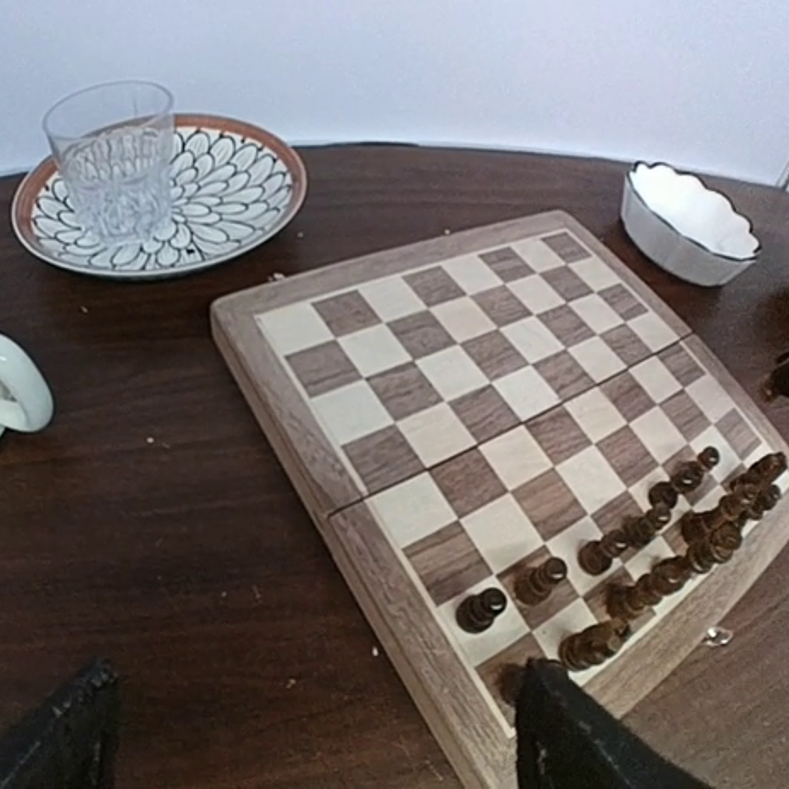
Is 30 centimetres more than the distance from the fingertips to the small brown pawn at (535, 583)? Yes
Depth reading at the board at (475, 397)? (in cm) 28.9 centimetres
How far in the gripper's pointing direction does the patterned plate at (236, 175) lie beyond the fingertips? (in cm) 38.8 centimetres
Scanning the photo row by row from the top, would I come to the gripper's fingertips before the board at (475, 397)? No
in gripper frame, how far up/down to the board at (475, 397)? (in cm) Down 3.3 centimetres
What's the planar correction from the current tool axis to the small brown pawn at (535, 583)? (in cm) Right 8.8 centimetres, down 7.1 centimetres
